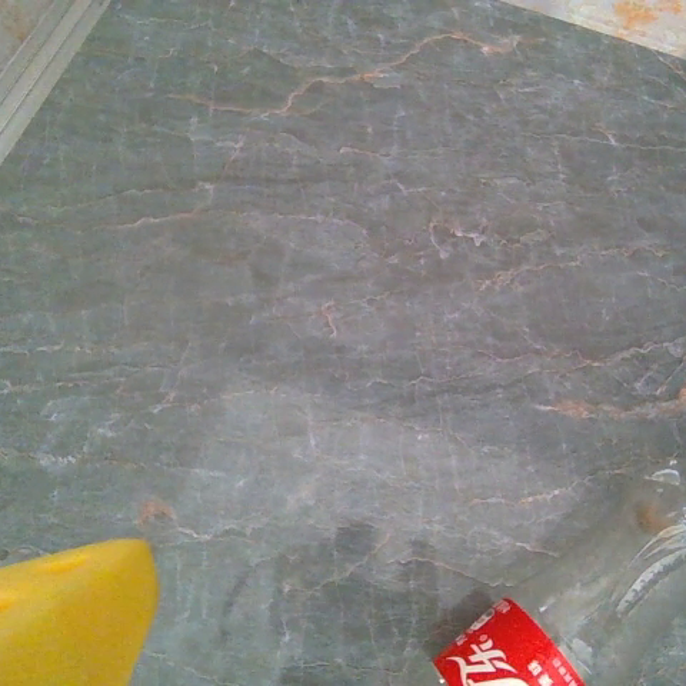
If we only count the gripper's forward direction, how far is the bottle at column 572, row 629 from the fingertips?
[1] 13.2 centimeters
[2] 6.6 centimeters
[1] 13.2 centimeters
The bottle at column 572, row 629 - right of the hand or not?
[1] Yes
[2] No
[1] Yes
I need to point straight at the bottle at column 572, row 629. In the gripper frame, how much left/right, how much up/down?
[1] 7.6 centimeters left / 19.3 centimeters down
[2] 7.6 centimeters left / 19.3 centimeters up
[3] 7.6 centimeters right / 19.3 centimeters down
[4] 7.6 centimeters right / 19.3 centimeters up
[3] 7.6 centimeters right / 19.3 centimeters down
